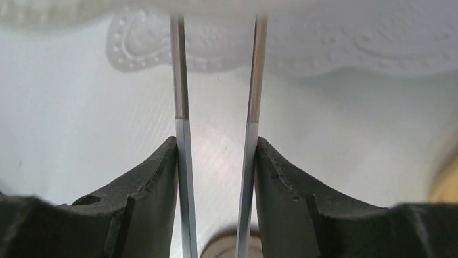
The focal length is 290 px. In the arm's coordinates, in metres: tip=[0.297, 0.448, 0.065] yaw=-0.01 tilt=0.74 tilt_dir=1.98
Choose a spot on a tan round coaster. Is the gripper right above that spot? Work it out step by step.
Tan round coaster: at (217, 257)
Where the gripper would land: (244, 118)
Gap right in the picture ≈ -0.017 m
Gap up in the picture ≈ -0.110 m
Picture right, in the arm's axes = (cos(yaw), sin(yaw)) = (cos(-0.01), sin(-0.01)) = (1.000, -0.010)
Picture up, in the arm's axes = (-sin(yaw), cos(yaw)) = (0.010, 1.000)
Move = gap right × picture right + gap up × picture up = -0.017 × (1.000, -0.010) + (-0.110) × (0.010, 1.000) = (-0.018, -0.110) m
Target = tip + move = (0.297, 0.448) + (-0.018, -0.110) = (0.279, 0.338) m
Distance to move = √((-0.018)² + (-0.110)²) = 0.111 m
Lined up (within 0.02 m)? 0.111 ≥ 0.02, so no
